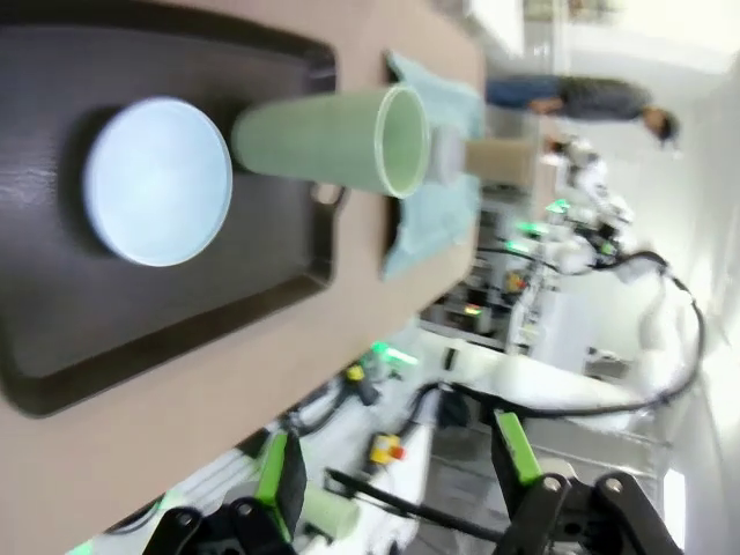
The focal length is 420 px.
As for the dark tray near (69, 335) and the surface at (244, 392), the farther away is the surface at (244, 392).
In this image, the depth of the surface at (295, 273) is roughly 54.1 centimetres.
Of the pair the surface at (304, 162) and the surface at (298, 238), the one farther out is the surface at (298, 238).
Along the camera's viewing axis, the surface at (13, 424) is 22.9 centimetres out.
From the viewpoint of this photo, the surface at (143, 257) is 28.1 centimetres away.
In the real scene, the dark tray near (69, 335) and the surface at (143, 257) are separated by 8.9 centimetres, point to point.
